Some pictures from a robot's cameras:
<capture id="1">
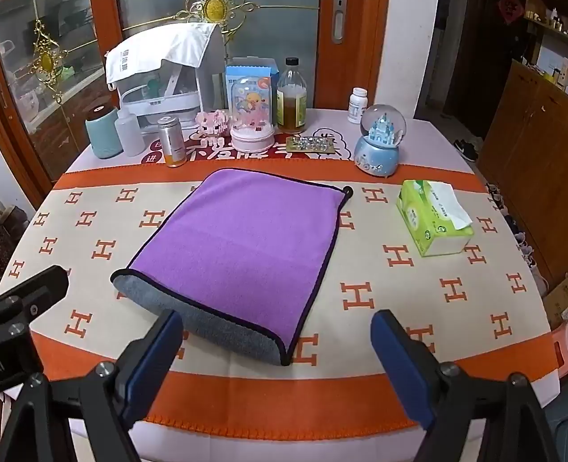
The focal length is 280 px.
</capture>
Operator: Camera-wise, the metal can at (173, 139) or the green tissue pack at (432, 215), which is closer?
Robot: the green tissue pack
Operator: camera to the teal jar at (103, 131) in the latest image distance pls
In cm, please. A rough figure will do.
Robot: 57 centimetres
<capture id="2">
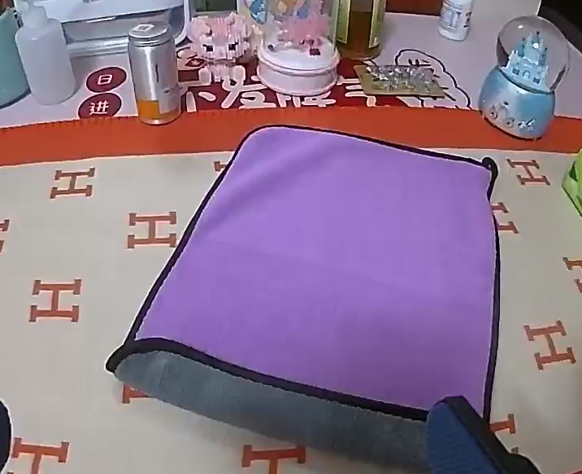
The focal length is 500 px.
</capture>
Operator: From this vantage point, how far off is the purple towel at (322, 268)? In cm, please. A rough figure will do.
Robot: 44 centimetres
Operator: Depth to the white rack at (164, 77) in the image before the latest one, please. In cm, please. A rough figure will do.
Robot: 59 centimetres
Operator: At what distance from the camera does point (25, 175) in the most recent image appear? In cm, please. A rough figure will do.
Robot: 50 centimetres
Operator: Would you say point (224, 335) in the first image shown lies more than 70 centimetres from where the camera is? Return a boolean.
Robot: false
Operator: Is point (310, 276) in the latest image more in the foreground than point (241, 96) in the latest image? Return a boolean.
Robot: true
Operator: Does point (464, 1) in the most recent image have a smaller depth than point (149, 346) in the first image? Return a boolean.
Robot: false
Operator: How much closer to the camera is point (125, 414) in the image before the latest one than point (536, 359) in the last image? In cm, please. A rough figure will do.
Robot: 34 centimetres
